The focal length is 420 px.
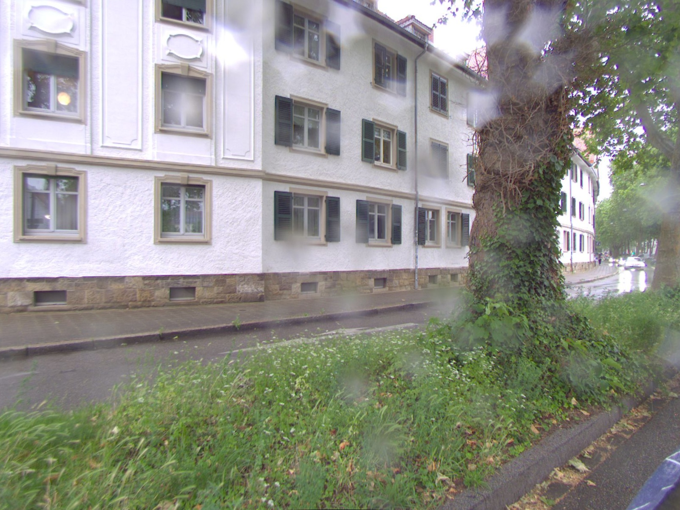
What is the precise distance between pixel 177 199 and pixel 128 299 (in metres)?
3.05

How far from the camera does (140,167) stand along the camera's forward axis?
37.4 ft

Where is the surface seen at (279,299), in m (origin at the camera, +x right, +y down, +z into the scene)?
(-1.88, 1.32, 13.03)

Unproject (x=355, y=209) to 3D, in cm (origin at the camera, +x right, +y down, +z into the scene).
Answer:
(54, -158, 1531)

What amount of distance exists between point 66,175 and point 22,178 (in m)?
0.93

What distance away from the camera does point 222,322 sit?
9257 millimetres

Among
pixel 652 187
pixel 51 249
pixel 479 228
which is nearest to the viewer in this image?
pixel 479 228

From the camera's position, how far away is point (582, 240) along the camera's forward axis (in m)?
38.5

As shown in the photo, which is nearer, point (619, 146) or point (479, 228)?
point (479, 228)

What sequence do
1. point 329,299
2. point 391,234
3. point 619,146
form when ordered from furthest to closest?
point 619,146 > point 391,234 > point 329,299

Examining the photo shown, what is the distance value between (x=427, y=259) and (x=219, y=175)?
982cm

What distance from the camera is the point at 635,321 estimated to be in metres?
6.37

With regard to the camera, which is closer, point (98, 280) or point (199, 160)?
point (98, 280)

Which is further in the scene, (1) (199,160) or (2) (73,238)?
(1) (199,160)

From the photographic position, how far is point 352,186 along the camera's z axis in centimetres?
1518

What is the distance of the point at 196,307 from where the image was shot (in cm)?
1152

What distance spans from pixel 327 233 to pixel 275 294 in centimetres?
278

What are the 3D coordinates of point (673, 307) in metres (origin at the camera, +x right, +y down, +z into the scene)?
(6.55, 1.00, 8.29)

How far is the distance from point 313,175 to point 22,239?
8.20m

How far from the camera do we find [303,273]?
45.5 ft

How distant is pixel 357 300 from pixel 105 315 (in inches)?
270

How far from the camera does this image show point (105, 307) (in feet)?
36.2

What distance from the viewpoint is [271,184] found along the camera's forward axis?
1329 centimetres
